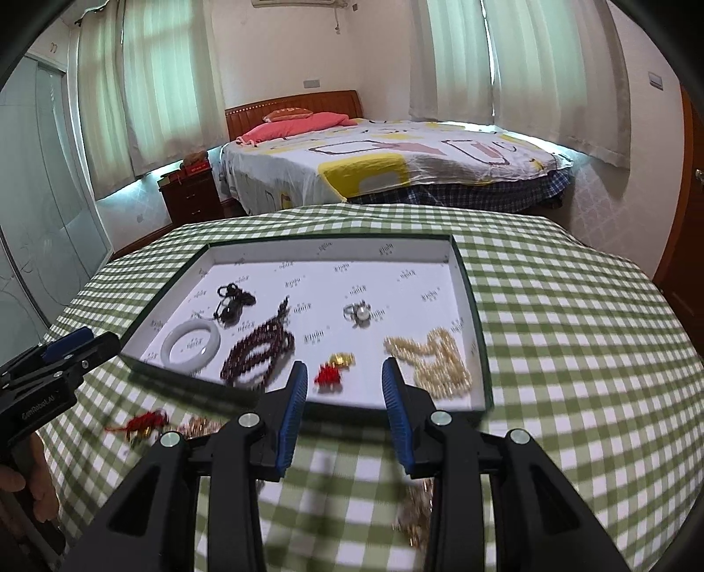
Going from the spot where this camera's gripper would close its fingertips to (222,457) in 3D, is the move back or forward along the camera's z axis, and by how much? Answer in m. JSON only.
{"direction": "back", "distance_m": 0.070}

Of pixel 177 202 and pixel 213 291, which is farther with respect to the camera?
pixel 177 202

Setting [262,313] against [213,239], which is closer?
[262,313]

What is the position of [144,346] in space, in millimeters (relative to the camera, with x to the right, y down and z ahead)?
(-224, 49, 240)

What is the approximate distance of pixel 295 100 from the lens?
2.03 meters

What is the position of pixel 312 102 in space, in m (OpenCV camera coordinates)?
(-0.301, -1.970, 2.115)

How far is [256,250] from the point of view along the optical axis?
1.126 feet

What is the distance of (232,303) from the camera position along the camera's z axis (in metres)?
0.27

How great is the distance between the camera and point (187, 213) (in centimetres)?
185.1

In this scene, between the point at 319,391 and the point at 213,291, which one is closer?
the point at 319,391

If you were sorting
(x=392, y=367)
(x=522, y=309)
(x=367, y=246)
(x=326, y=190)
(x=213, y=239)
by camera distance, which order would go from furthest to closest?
(x=326, y=190), (x=213, y=239), (x=367, y=246), (x=522, y=309), (x=392, y=367)

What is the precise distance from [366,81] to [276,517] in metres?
3.07

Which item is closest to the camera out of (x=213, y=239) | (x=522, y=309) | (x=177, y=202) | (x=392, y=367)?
(x=392, y=367)

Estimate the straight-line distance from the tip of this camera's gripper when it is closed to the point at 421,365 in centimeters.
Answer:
8.5

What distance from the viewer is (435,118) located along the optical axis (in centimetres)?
155.7

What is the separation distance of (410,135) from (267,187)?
61.9cm

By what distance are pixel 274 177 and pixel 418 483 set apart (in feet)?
2.67

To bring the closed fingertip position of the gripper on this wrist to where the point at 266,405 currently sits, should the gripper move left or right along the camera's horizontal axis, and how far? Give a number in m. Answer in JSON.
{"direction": "left", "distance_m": 0.028}

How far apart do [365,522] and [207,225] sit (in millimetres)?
683

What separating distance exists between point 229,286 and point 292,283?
74 millimetres

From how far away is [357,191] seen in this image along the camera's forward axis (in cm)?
55.3

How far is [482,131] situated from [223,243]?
1.77 meters

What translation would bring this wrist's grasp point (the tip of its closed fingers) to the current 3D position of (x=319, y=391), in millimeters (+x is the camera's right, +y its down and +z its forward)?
(-19, 30, 63)

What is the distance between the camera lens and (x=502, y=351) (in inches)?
7.76

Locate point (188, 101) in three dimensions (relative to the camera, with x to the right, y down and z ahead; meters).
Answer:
(-1.321, -1.726, 1.539)

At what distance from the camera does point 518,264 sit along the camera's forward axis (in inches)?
11.35

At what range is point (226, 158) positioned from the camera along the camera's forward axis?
1686 mm
